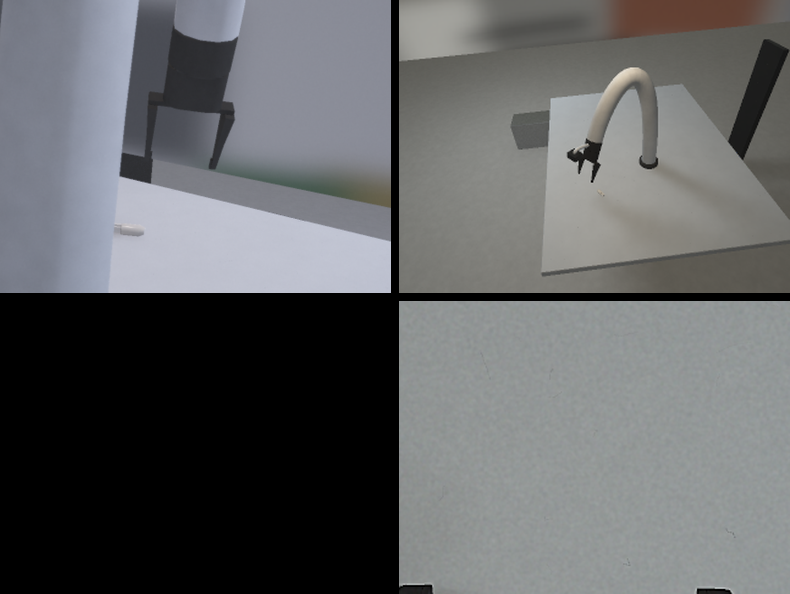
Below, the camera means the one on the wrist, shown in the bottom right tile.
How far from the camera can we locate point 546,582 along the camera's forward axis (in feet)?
0.703

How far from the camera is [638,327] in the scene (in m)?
0.221

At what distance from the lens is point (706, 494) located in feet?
0.718

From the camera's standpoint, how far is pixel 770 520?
21.9 cm

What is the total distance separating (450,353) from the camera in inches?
8.55

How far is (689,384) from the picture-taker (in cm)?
22.1

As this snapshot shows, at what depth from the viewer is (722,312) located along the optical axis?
0.730ft

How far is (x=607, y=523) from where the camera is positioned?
8.52 inches
